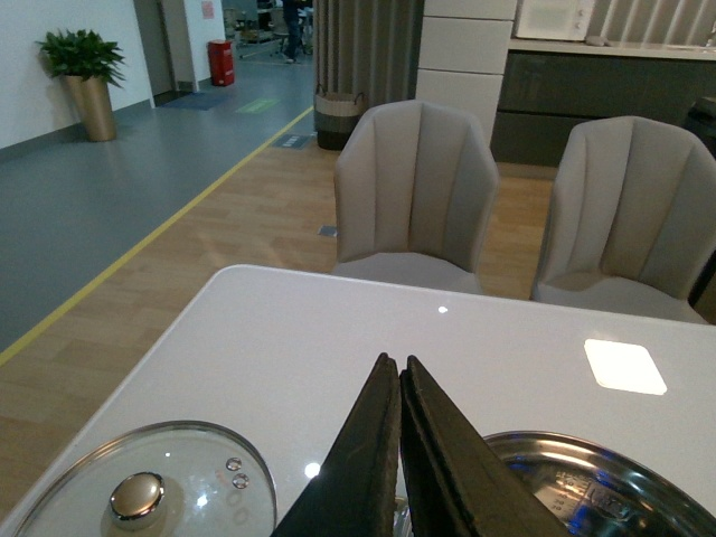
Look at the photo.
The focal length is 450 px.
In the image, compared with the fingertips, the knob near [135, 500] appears lower.
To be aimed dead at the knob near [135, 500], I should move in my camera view down.
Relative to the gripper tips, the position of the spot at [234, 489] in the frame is lower.
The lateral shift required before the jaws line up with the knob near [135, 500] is 7.9 inches to the left.
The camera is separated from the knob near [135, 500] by 15.1 inches.
